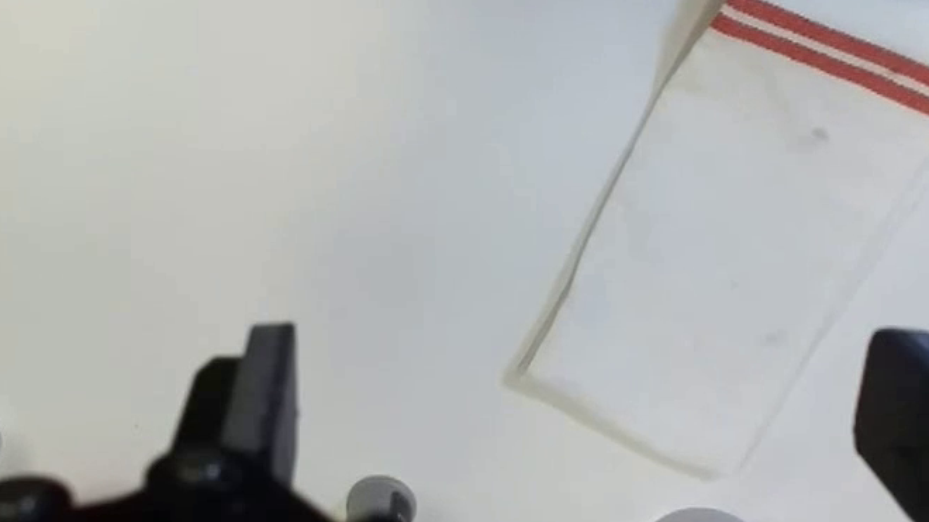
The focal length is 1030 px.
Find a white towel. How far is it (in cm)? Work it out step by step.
Location: (850, 66)
Edges: (664, 88), (877, 255)
Size in the image = √((877 - 664)² + (255 - 88)²) = 271 px
Real size ≈ 15.3 cm
Distance from the camera = focal length · real size / size in the image = 1030 · 15.3 / 271 = 58.2 cm
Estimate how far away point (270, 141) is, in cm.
63.3
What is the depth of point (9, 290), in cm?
68.2
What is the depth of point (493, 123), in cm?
61.1
